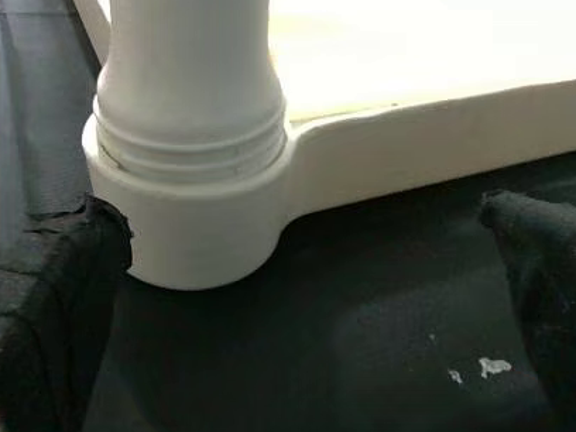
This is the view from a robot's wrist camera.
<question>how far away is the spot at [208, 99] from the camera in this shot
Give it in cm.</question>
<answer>Roughly 11.8 centimetres.</answer>
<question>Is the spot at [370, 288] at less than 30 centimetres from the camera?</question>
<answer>yes</answer>
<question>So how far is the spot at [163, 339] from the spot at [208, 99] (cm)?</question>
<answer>approx 6.2 centimetres</answer>
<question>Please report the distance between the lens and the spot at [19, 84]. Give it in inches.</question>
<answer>The camera is 9.2 inches from the spot at [19, 84].</answer>
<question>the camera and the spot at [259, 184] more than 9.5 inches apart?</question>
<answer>no</answer>
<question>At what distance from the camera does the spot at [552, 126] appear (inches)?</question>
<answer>It's roughly 7.4 inches from the lens.</answer>
